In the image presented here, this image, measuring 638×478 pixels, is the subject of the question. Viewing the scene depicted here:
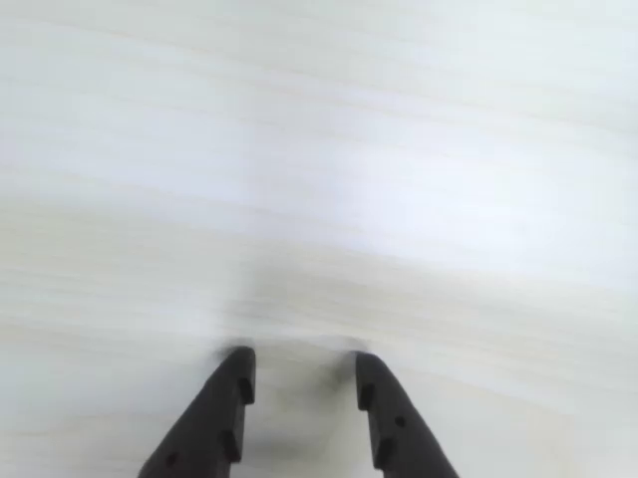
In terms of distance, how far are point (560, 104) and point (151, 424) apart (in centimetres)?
18.6

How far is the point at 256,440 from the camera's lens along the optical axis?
4.97 inches

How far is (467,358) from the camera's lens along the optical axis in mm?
125

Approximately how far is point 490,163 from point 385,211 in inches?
1.61

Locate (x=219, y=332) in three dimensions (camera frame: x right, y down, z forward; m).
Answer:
(-0.025, 0.025, 0.122)

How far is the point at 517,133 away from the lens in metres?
0.123

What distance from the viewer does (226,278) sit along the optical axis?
12.2 centimetres

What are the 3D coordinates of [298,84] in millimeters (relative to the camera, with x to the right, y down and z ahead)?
(3, -62, 121)

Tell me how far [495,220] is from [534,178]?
2.0cm

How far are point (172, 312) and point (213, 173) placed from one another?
0.167 feet

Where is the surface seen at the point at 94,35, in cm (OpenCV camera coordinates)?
(-6.7, -7.8, 11.8)

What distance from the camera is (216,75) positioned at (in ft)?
0.394

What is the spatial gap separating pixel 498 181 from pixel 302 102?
7.5cm

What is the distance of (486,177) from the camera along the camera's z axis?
123 mm

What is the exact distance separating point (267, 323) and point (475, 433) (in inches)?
3.34

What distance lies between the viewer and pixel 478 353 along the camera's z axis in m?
0.125

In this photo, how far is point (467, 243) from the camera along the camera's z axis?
12.3cm

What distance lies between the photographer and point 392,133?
0.400 feet
